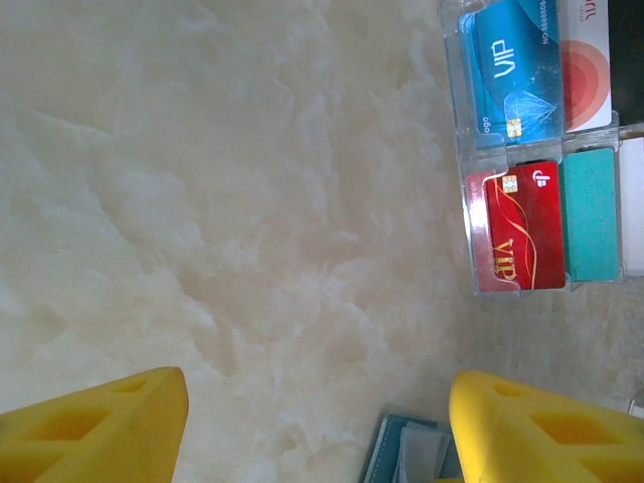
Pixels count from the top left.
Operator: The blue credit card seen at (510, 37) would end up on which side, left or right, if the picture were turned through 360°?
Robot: right
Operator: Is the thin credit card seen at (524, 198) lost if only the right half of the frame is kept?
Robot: no
